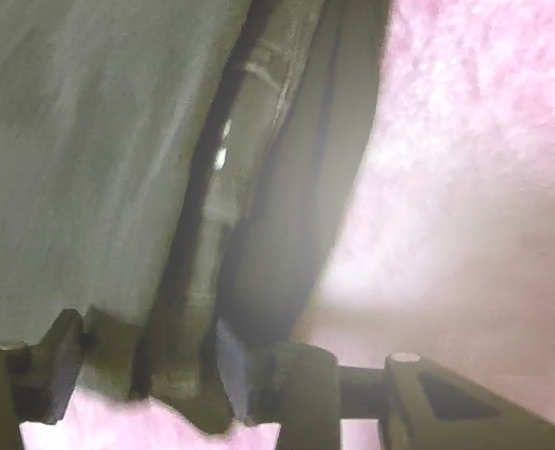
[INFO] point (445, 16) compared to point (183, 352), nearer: Point (183, 352)
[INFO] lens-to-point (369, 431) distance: 0.174 meters
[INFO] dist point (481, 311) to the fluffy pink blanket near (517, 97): 0.079 meters
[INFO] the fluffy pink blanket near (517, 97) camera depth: 0.182 meters
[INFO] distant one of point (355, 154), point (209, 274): Point (355, 154)
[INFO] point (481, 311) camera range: 0.172 meters
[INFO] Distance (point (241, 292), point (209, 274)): 0.015 meters
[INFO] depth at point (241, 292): 0.177 meters
